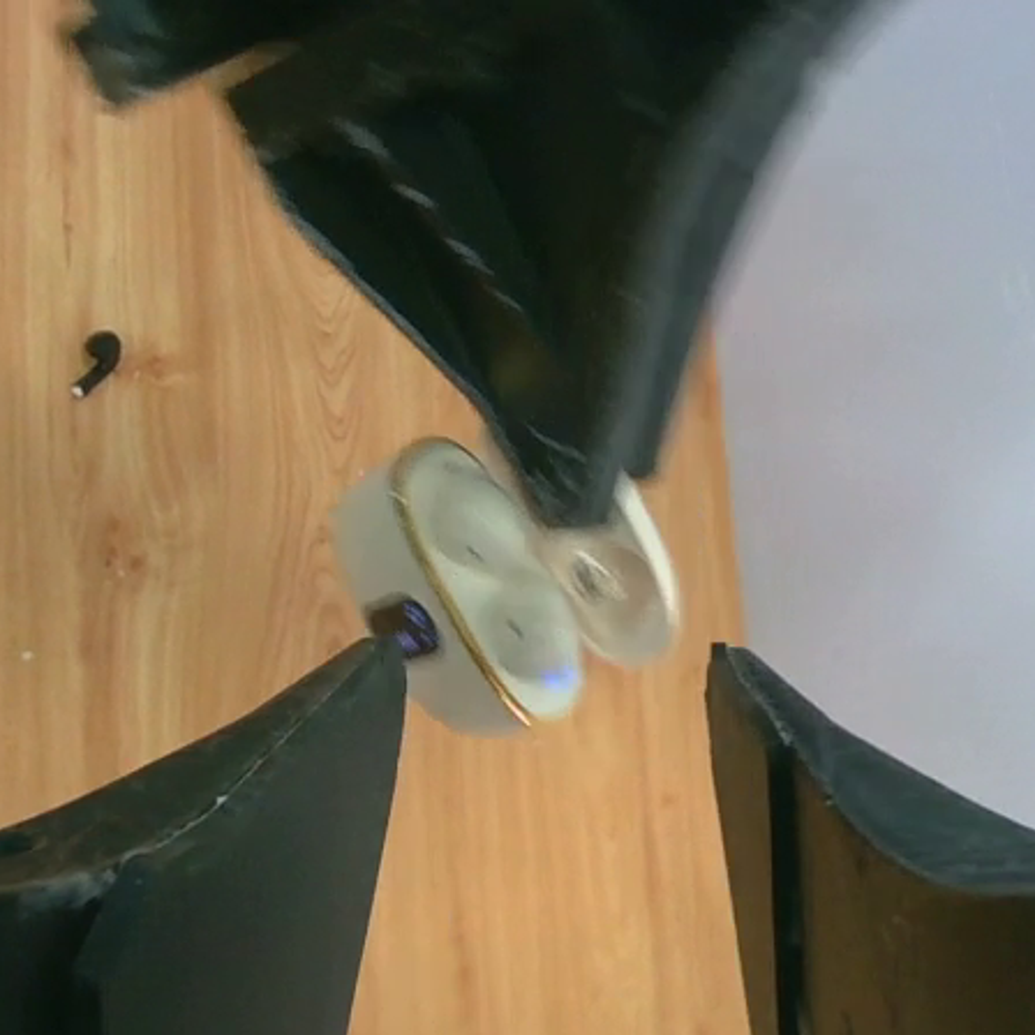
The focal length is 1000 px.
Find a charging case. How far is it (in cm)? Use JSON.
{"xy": [500, 594], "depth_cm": 16.6}
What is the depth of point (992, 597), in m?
0.59
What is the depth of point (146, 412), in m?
0.45
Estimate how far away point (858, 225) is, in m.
0.67
